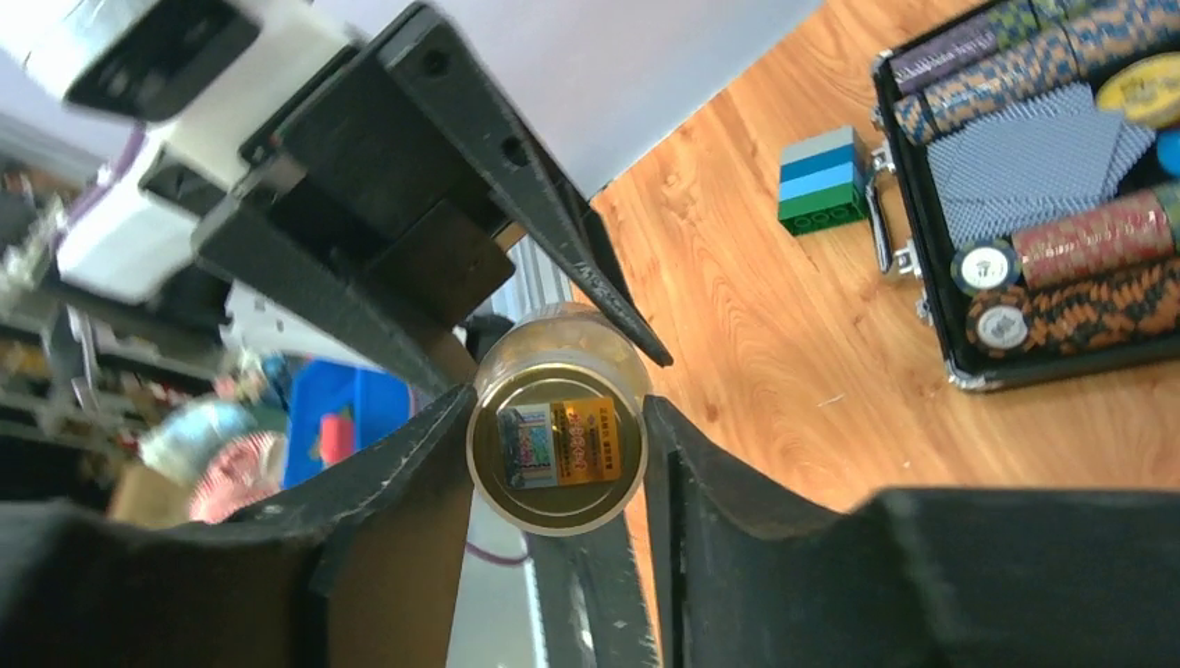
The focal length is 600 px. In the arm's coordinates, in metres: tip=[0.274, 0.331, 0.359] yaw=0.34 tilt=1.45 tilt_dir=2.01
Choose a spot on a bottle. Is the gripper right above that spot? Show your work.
Bottle: at (562, 383)
Spot straight below the gripper: (560, 402)
Offset right in the image ~ 0.013 m
Offset up in the image ~ -0.005 m (as if seen from straight overhead; perspective puts the point's pixel above the landing spot)
Image right, in the arm's axes = (cos(yaw), sin(yaw)) = (cos(0.34), sin(0.34)) = (0.943, 0.333)
Image up, in the arm's axes = (-sin(yaw), cos(yaw)) = (-0.333, 0.943)
Move = offset right * image right + offset up * image up = 0.013 * (0.943, 0.333) + (-0.005) * (-0.333, 0.943) = (0.014, 0.000) m
Target = tip + move = (0.274, 0.331) + (0.014, 0.000) = (0.288, 0.331) m
Distance to move = sqrt(0.014**2 + 0.000**2) = 0.014 m
Lined up (within 0.02 m)? 0.014 < 0.02, so yes
